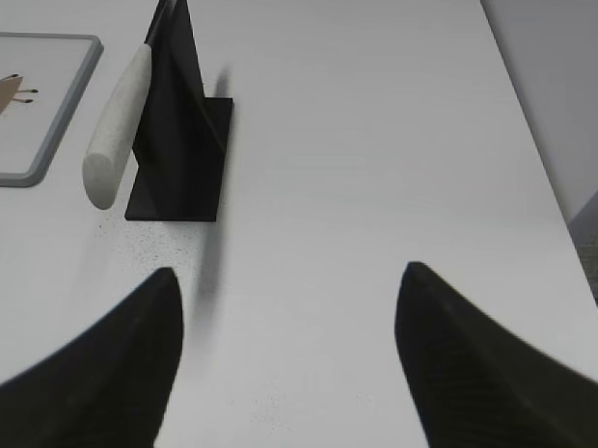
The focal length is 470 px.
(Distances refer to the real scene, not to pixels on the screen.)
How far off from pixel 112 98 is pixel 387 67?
33.8 centimetres

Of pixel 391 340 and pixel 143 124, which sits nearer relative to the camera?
pixel 143 124

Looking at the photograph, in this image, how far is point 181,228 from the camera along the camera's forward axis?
40.7 centimetres

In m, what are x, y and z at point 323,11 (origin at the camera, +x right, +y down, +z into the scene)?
(0.031, -0.269, 0.590)

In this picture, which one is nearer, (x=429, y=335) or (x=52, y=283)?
(x=429, y=335)

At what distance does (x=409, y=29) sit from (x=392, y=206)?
27.2 centimetres

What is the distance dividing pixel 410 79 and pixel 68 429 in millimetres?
516

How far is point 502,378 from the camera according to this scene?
0.238 ft

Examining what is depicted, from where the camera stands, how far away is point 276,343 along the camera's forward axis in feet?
1.154

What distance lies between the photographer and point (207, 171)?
0.438 meters

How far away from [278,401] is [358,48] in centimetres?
40.2

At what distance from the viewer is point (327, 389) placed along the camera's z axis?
1.098 feet

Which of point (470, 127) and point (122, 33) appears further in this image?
point (122, 33)

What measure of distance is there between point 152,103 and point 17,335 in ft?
0.647

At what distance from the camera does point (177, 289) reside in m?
0.112

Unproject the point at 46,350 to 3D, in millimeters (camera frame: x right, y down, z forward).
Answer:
(-181, 91, 347)

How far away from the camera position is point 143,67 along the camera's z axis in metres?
0.317

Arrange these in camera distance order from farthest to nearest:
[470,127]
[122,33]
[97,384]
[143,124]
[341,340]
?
[122,33] → [470,127] → [341,340] → [143,124] → [97,384]

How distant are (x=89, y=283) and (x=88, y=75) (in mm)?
259

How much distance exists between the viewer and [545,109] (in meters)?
0.470

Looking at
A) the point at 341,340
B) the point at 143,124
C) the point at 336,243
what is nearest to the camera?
the point at 143,124

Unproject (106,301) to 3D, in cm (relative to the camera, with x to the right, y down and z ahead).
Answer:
(-14.8, 5.9, 36.8)

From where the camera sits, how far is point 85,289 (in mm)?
374
